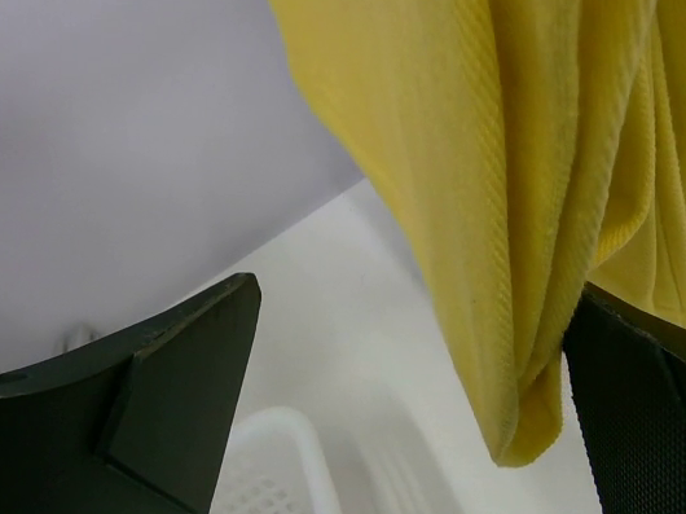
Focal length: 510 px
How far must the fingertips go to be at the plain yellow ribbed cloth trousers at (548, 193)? Estimated at 71 mm.
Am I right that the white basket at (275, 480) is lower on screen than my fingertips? Yes.
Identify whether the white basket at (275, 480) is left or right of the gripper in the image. Pretty sure it's left.
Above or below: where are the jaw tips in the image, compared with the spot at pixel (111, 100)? In the image, the jaw tips are below the spot at pixel (111, 100).
